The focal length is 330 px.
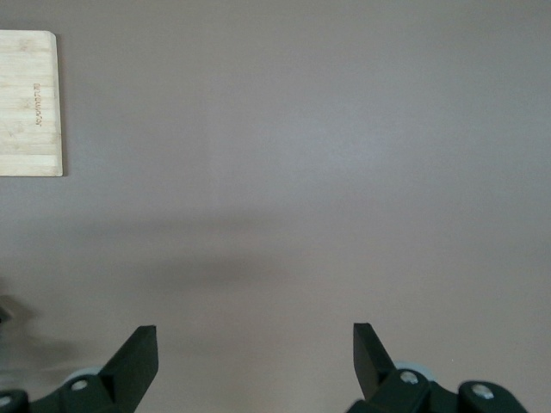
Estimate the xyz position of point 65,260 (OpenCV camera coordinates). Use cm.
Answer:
(-38.6, 9.5, 59.9)

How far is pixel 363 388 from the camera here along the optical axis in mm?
129

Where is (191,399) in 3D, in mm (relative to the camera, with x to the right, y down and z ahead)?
(-162, 362, 623)

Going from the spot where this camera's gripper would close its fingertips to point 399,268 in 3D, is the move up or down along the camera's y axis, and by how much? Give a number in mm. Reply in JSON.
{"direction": "down", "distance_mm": 50}

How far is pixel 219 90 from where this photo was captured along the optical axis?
22.46 inches

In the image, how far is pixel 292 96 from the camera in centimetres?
57.1

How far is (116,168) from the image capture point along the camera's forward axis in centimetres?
58.4

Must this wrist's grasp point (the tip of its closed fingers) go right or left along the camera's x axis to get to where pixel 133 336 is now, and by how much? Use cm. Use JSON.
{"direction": "left", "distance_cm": 4.9}

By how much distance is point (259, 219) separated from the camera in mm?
591

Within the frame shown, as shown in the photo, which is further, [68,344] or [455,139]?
[68,344]

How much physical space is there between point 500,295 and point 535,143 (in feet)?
0.910

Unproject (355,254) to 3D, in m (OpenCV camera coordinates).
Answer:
(0.140, 0.083, 0.596)

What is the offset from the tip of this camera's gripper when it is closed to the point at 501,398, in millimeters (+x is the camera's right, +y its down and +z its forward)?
(73, -7, -72)

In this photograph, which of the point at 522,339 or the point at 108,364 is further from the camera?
the point at 522,339

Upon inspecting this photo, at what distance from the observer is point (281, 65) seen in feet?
1.857

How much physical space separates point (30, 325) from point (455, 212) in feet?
2.632

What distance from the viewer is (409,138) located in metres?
0.576

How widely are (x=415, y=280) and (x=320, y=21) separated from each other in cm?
48.3

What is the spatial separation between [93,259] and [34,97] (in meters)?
0.293

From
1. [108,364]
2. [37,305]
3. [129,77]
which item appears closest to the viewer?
[108,364]

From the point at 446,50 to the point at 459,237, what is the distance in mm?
324

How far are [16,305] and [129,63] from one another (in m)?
0.485

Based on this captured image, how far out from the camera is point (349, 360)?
61.4 centimetres

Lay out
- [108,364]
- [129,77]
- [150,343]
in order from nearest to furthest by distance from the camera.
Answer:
1. [108,364]
2. [150,343]
3. [129,77]

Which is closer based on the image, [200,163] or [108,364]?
[108,364]

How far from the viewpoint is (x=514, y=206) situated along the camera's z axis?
1.923 ft

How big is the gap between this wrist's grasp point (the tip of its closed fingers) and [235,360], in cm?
50.9
